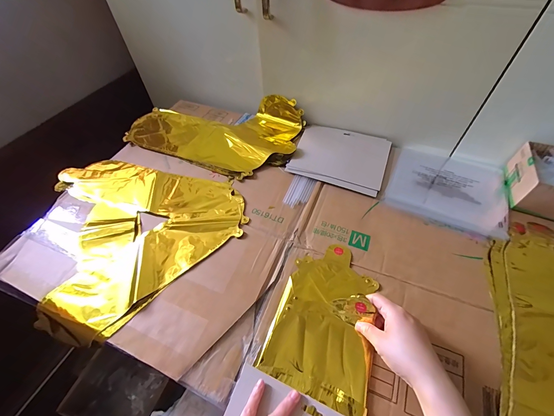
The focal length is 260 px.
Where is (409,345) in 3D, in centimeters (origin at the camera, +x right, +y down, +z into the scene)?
(14.8, 15.4, 29.2)

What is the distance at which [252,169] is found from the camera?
0.564 metres

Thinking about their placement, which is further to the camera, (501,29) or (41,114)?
(41,114)

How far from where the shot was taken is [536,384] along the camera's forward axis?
1.041 feet

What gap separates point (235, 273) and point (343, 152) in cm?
36.2

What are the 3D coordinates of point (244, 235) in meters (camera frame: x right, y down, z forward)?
(-0.058, 0.049, 0.466)

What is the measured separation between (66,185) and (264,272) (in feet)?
1.590

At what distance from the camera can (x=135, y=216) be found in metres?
0.504

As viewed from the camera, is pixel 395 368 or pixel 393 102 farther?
pixel 393 102

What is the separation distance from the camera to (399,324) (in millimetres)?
308

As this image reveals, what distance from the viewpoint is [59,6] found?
2.726ft

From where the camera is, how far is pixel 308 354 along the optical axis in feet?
1.154

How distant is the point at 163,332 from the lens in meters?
0.377

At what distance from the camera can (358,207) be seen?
1.647ft

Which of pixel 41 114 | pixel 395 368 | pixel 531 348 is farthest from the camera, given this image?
pixel 41 114

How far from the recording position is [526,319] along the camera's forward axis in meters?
0.363

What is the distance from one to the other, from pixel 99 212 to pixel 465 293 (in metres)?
0.648

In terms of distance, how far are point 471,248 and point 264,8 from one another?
1.884 feet

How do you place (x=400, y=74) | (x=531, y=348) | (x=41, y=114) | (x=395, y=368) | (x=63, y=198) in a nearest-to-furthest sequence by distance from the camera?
1. (x=395, y=368)
2. (x=531, y=348)
3. (x=63, y=198)
4. (x=400, y=74)
5. (x=41, y=114)

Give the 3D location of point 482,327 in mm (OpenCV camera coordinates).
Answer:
(289, 168, 366)

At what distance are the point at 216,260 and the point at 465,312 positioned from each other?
1.263ft

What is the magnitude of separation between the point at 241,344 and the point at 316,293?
130 millimetres

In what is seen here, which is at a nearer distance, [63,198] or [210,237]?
[210,237]
